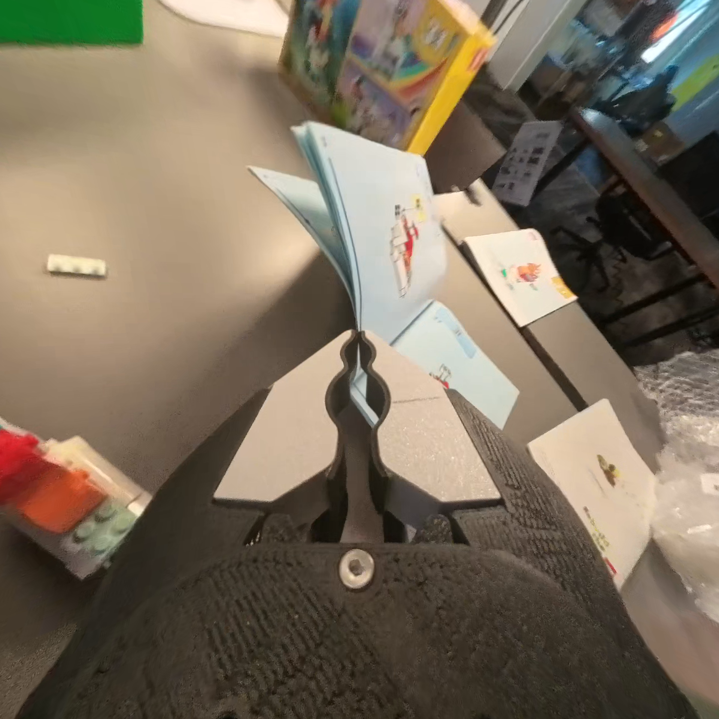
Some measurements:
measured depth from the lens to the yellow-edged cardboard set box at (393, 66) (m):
0.27
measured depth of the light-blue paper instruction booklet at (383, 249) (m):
0.16
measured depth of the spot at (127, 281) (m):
0.18
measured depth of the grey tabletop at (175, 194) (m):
0.22
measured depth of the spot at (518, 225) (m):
2.40
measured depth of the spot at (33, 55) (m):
0.22
